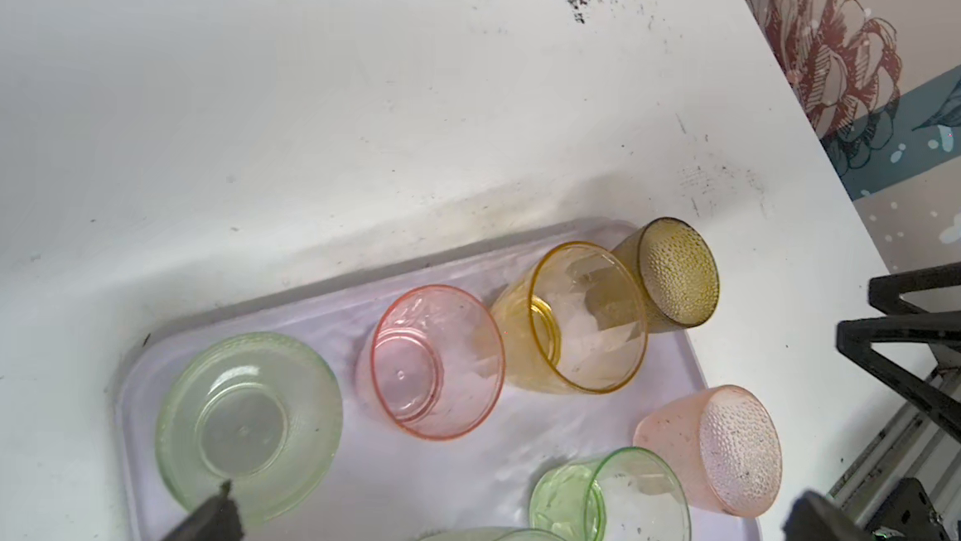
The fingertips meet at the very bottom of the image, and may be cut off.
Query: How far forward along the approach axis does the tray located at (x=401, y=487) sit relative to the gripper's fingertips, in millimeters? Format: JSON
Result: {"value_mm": 165}
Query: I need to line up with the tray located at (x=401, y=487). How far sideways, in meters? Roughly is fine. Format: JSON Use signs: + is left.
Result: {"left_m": 0.06}
